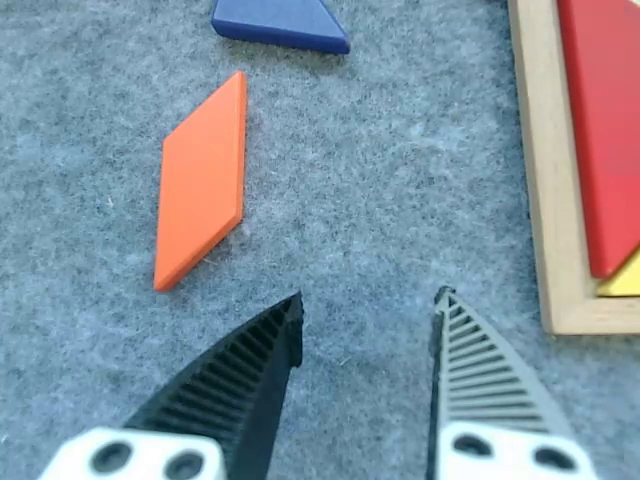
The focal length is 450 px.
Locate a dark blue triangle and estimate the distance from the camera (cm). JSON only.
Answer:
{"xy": [279, 21], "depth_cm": 14.4}

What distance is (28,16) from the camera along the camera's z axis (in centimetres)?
16.8

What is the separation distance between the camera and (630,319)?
12.0 cm

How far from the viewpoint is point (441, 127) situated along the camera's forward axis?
0.465 ft

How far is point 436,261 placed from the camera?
0.136 meters

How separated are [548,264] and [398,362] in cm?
5.0

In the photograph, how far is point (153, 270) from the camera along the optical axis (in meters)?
0.146

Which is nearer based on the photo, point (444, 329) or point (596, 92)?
point (444, 329)

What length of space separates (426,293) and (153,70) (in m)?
0.119

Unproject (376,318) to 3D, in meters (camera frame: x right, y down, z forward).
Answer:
(0.017, 0.024, 0.135)

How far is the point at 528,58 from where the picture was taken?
13.4 cm

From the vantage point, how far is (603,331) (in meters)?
0.120

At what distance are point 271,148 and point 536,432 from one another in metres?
0.108

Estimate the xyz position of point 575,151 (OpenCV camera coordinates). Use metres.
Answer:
(0.073, -0.025, 0.129)

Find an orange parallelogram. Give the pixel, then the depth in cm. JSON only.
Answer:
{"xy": [203, 179], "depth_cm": 14.0}

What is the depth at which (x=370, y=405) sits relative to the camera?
13.1 centimetres

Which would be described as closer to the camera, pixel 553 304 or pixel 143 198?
pixel 553 304

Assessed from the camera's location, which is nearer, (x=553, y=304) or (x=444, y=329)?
(x=444, y=329)
